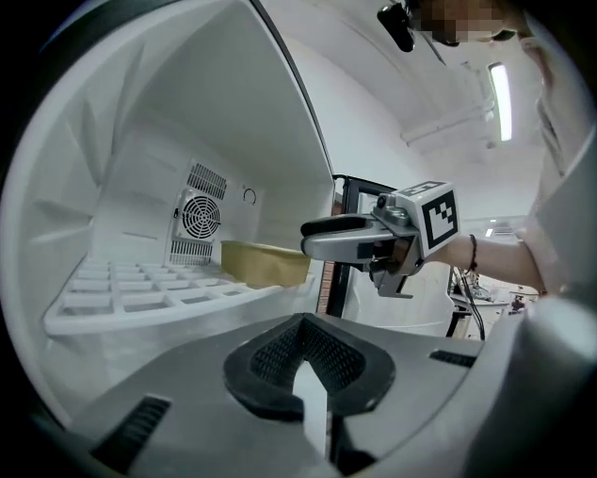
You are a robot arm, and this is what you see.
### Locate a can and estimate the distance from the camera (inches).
not in frame

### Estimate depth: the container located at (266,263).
6.4 inches

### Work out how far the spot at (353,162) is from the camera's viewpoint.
36.5 inches

